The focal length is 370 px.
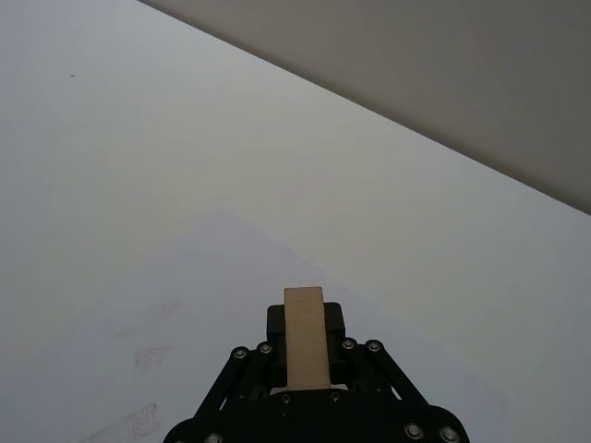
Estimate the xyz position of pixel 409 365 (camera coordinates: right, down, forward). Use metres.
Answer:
(0.065, 0.081, 0.202)

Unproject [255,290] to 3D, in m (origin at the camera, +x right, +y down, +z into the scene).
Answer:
(-0.023, 0.042, 0.221)

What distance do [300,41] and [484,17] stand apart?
157 millimetres

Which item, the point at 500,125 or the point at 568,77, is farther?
the point at 500,125

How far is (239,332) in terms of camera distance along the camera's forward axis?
0.205m

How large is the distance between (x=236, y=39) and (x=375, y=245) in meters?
0.269

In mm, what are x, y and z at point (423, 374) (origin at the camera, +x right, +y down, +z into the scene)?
(72, 84, 200)

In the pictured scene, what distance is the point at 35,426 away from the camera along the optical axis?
171 mm

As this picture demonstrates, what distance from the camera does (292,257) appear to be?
0.236m

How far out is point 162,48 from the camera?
363 mm

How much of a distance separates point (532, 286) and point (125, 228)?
270 millimetres

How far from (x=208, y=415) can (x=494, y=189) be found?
262mm

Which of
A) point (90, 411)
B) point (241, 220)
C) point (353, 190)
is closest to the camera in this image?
point (90, 411)

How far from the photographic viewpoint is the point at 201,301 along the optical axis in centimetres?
21.5

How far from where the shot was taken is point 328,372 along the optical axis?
0.147 meters

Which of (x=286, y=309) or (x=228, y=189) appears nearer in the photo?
(x=286, y=309)

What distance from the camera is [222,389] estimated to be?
130mm

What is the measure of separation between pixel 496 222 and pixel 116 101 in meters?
0.322

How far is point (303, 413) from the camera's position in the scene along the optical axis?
112 millimetres

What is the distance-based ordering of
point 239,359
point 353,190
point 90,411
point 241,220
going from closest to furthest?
point 239,359 < point 90,411 < point 241,220 < point 353,190

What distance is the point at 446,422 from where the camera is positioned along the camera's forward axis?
11.1 cm

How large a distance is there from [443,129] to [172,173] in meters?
0.224

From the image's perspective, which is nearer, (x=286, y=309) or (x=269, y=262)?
(x=286, y=309)
